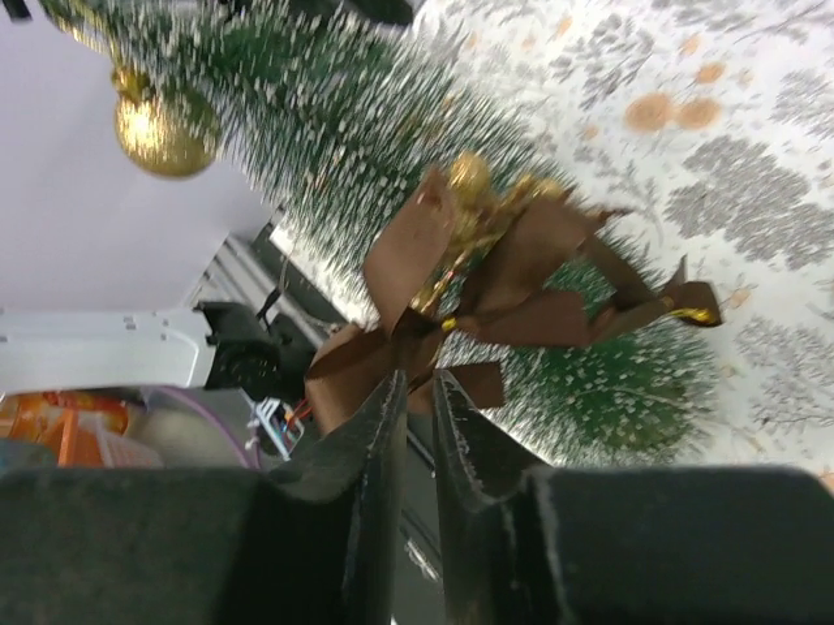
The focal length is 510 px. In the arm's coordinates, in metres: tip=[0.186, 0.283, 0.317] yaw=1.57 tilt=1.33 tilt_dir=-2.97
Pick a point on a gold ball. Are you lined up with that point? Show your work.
Gold ball: at (160, 142)
Where the gripper would land, going straight down: (650, 472)
Offset right in the picture ≈ -0.078 m
Offset up in the picture ≈ 0.092 m
Picture right, in the arm's axes = (cos(yaw), sin(yaw)) = (cos(1.57), sin(1.57)) = (0.001, 1.000)
Picture up, in the arm's axes = (-sin(yaw), cos(yaw)) = (-1.000, 0.001)
Move = offset right · picture right + offset up · picture up = -0.078 · (0.001, 1.000) + 0.092 · (-1.000, 0.001) = (-0.092, -0.078) m
New position = tip + move = (0.186, 0.283) + (-0.092, -0.078) = (0.094, 0.205) m
Length of the move = √((-0.092)² + (-0.078)²) = 0.121 m
Lined up (within 0.02 m)? 0.121 ≥ 0.02, so no
